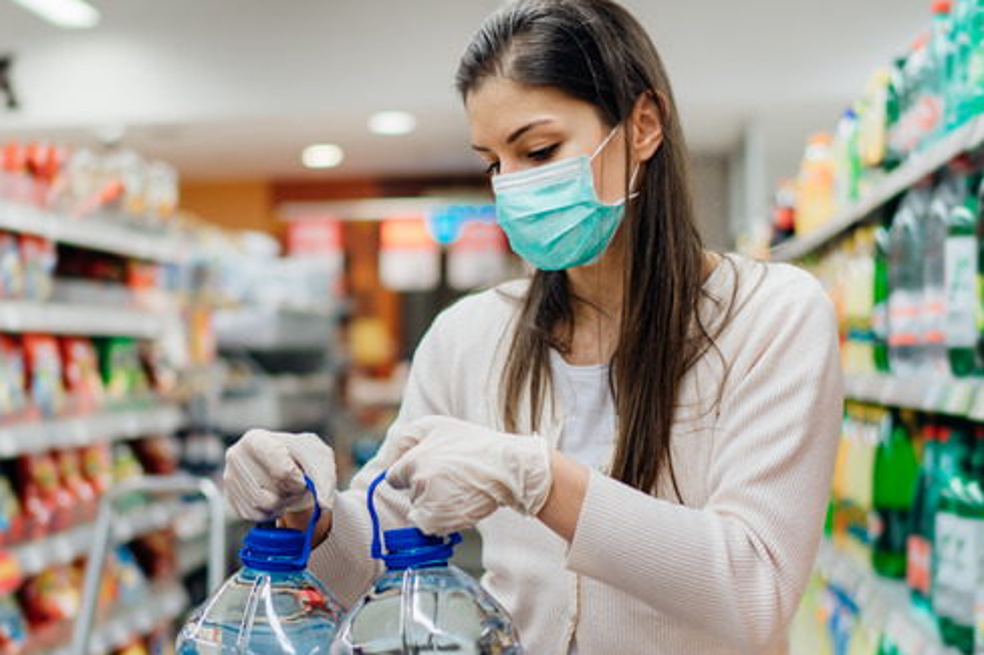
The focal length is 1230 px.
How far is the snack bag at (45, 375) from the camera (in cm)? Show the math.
Endpoints: (39, 333), (50, 417)
Physical size ≈ 27.2 cm
Apparent size = √((50 - 39)² + (417 - 333)²) = 85 px
Depth = focal length · physical size / apparent size = 1230 · 27.2 / 85 = 393.6 cm
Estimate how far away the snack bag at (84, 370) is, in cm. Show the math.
Endpoints: (77, 336), (88, 413)
Physical size ≈ 26.6 cm
Apparent size = √((88 - 77)² + (413 - 336)²) = 78 px
Depth = focal length · physical size / apparent size = 1230 · 26.6 / 78 = 419.5 cm
